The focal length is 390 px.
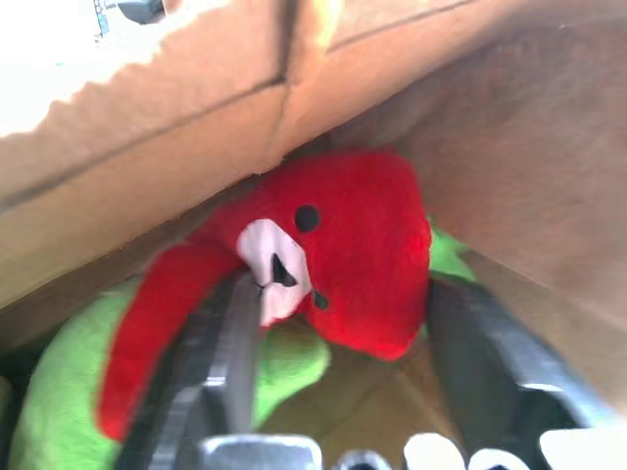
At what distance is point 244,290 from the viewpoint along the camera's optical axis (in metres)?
0.091

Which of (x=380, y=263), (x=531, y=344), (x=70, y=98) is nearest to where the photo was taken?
(x=70, y=98)

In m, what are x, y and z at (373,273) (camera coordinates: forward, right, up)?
(0.096, 0.016, -0.010)

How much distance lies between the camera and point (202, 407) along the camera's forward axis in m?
0.064

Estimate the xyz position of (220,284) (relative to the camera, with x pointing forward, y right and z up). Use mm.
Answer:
(94, -21, -12)

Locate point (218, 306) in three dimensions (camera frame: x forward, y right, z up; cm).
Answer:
(8.3, -1.9, -1.6)

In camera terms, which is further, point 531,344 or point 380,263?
point 380,263

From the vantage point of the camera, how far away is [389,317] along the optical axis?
0.320ft

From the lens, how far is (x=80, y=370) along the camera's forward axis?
0.112 metres

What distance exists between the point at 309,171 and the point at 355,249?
26 millimetres

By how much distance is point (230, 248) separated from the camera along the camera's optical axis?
109 millimetres

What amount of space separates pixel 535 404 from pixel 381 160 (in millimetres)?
68

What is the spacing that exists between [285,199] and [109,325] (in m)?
0.067

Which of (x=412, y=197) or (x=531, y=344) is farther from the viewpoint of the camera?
(x=412, y=197)

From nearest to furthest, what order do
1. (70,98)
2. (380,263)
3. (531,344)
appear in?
(70,98) < (531,344) < (380,263)

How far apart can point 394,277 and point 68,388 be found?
0.099 metres

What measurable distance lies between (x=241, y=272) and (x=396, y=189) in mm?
45

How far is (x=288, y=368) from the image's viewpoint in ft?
0.359

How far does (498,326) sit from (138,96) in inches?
2.85

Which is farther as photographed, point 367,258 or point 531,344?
point 367,258

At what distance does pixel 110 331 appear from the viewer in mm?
116

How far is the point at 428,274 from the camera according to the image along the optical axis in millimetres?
99

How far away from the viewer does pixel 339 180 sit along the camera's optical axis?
10.2cm
